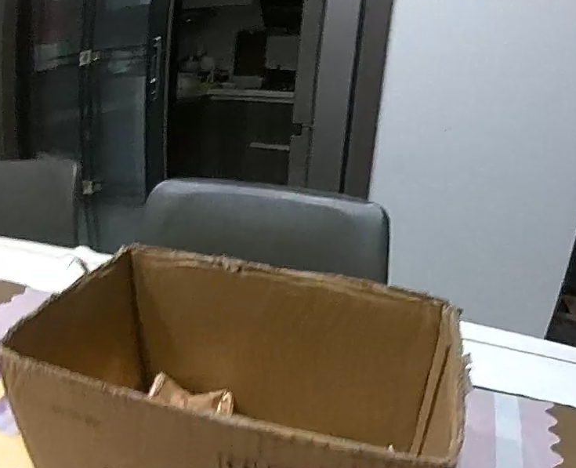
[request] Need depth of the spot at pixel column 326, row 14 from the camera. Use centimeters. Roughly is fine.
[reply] About 144 centimeters.
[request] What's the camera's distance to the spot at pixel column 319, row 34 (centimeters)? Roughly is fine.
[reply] About 149 centimeters.
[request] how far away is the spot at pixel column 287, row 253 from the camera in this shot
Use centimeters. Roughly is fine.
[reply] About 67 centimeters.
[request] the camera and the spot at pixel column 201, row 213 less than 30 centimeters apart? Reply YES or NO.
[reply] NO.
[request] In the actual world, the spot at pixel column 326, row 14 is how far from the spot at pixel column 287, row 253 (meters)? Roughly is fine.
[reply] About 1.07 meters.
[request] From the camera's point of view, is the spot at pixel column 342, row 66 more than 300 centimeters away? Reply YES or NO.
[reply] NO.
